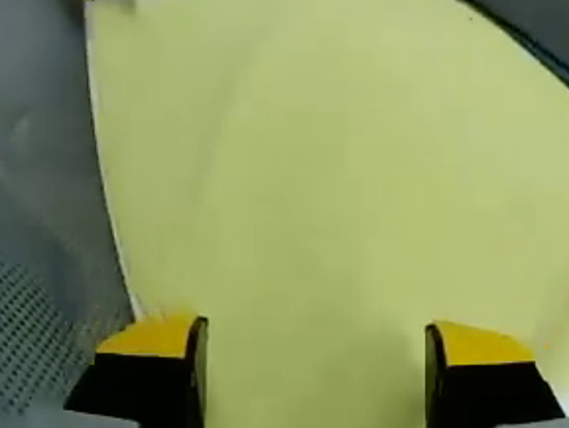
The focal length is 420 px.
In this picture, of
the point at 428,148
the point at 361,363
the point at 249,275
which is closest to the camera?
the point at 361,363

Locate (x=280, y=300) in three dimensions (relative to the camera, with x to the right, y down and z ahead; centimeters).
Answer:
(-0.2, 3.3, 15.4)

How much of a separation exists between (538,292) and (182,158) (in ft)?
0.55

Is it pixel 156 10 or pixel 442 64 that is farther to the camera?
pixel 156 10

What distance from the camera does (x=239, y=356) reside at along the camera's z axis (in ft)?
0.47

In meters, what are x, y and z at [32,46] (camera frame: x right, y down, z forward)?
(-0.164, -0.098, 0.217)

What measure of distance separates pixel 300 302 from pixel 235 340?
0.03m

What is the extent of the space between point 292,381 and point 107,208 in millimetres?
117

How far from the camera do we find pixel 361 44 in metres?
0.23

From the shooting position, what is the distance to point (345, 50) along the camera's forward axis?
227mm

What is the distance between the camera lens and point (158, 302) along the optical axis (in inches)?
6.18

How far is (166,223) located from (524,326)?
0.495 feet

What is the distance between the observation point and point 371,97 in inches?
8.05

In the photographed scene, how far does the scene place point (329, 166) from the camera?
7.25 inches

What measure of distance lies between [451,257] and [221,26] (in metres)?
0.20

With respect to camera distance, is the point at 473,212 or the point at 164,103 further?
the point at 164,103

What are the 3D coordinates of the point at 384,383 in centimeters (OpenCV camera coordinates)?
(3.3, 6.0, 13.4)

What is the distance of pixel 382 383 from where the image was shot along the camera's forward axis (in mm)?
134

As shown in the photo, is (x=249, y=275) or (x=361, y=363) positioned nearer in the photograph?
(x=361, y=363)

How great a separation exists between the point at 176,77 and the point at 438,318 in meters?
0.19

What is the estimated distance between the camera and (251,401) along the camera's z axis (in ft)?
0.44

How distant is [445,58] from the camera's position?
21.7cm

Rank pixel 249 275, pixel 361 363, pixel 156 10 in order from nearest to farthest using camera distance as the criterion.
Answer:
pixel 361 363
pixel 249 275
pixel 156 10
